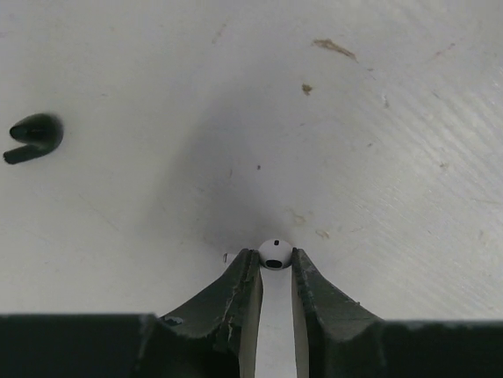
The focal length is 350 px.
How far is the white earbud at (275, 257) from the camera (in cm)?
15.2
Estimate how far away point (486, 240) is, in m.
0.143
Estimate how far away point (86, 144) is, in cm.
14.3
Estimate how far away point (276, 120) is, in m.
0.131
